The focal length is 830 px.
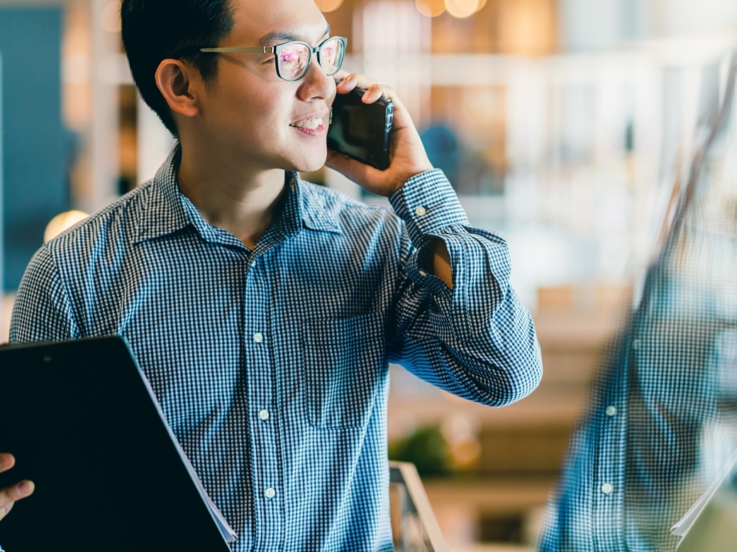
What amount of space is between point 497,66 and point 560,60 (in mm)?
469

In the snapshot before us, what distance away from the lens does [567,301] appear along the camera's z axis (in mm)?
5560

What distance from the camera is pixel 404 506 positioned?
47.7 inches

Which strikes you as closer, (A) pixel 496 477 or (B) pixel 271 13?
(B) pixel 271 13

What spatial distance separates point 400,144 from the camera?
1.10 metres

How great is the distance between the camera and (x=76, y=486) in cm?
85

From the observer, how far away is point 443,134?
6.10 m

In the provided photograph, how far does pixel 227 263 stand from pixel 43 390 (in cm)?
34

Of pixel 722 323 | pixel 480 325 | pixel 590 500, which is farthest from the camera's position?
pixel 480 325

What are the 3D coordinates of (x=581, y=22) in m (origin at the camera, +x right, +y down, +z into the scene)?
(1.60, -1.91, 6.15)

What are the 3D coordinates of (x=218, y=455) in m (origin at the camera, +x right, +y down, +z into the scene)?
(-0.18, 0.22, 1.03)

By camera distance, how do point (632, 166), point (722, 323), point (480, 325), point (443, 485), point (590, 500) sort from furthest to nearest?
point (632, 166)
point (443, 485)
point (480, 325)
point (590, 500)
point (722, 323)

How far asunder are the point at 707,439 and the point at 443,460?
13.8 feet

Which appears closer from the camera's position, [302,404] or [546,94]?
[302,404]

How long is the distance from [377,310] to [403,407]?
3787mm

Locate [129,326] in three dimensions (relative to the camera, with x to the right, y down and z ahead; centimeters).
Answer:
(-30, 6, 105)

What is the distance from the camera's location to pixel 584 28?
615cm

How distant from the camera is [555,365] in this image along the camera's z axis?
4.94 meters

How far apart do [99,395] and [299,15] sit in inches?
20.6

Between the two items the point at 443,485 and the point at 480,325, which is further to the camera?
the point at 443,485

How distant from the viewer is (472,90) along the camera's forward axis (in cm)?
611

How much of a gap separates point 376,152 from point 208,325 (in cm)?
32

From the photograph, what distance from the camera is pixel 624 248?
5.65 meters
